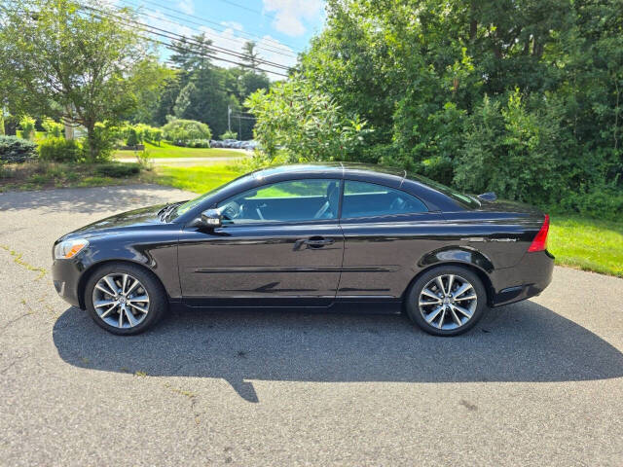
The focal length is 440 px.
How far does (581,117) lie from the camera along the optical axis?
414 inches

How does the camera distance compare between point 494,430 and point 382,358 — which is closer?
point 494,430

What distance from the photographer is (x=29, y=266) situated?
5.54 metres

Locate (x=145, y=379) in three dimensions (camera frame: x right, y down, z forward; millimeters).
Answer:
(-1176, 1038, 3090)

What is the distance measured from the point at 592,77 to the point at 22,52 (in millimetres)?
15716

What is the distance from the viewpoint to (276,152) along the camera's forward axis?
10805mm

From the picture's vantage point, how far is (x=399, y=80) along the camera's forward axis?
1183 centimetres

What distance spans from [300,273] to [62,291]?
2.07 metres

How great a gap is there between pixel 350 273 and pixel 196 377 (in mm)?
1464

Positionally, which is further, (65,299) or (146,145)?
(146,145)

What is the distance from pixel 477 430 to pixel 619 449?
756 millimetres

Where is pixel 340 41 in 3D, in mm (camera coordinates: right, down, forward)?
(806, -5397, 12242)

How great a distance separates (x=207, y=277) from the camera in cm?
371

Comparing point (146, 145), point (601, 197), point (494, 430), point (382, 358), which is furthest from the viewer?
point (146, 145)

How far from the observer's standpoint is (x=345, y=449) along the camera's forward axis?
2.45m

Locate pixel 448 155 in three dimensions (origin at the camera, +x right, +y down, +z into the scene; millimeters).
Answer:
(3330, -1908, 10617)

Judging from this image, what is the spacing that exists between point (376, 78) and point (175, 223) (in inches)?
385

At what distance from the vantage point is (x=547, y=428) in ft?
8.64

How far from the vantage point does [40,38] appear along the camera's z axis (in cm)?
1343

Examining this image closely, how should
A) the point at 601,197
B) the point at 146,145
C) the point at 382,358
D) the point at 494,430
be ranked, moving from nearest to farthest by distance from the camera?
the point at 494,430 < the point at 382,358 < the point at 601,197 < the point at 146,145

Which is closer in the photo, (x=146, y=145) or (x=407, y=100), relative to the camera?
(x=407, y=100)

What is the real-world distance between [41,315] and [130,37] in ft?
44.6

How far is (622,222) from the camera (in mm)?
9141
